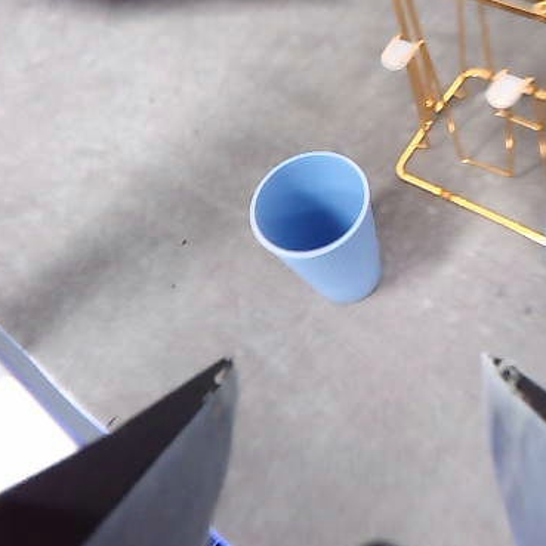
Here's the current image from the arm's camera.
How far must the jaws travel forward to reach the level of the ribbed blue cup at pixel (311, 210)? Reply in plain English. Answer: In the pointing direction, the distance still to close between the jaws and the ribbed blue cup at pixel (311, 210) is 0.381 m.
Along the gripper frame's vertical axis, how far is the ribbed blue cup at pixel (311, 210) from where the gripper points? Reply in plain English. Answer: The up/down move of the end effector in its own frame that lines it up with the ribbed blue cup at pixel (311, 210) is 0.087 m down.
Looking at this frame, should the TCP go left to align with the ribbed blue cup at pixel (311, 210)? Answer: yes
